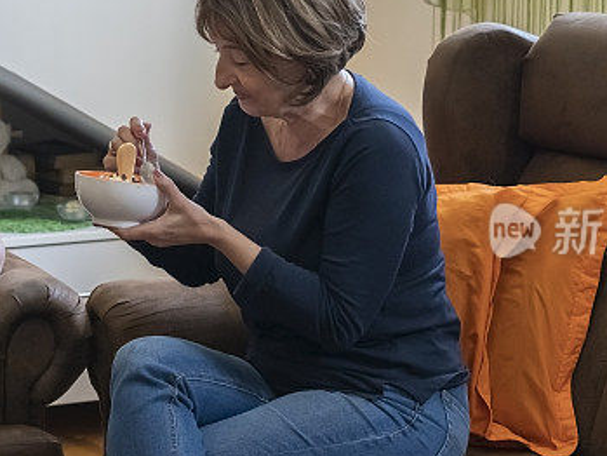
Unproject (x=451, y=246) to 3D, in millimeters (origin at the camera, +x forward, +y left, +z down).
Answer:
(2770, -217, 27)

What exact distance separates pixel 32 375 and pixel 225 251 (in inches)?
18.0

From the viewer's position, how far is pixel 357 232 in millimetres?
2432

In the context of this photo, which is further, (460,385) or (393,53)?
(393,53)

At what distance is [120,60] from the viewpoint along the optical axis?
438 centimetres

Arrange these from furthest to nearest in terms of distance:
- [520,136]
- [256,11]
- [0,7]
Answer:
[0,7]
[520,136]
[256,11]

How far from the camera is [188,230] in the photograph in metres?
2.46

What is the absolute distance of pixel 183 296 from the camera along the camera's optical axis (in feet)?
9.23

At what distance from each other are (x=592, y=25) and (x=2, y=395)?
3.47ft

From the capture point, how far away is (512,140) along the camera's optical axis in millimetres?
2978

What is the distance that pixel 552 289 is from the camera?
2.73 metres

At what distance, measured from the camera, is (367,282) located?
243cm

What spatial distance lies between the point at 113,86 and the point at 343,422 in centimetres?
207

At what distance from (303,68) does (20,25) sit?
6.28 ft

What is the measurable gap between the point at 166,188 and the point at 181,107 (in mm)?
2055

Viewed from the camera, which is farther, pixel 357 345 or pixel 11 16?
pixel 11 16

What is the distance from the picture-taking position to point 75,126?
4350 millimetres

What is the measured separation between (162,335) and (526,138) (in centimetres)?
68

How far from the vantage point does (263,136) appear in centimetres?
265

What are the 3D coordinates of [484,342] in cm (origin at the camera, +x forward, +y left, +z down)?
(276, -26, 17)

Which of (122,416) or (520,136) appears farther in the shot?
(520,136)

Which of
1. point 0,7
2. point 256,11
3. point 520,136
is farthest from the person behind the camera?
point 0,7

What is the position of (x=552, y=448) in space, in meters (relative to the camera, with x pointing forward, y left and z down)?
(2.70, -0.35, 0.31)
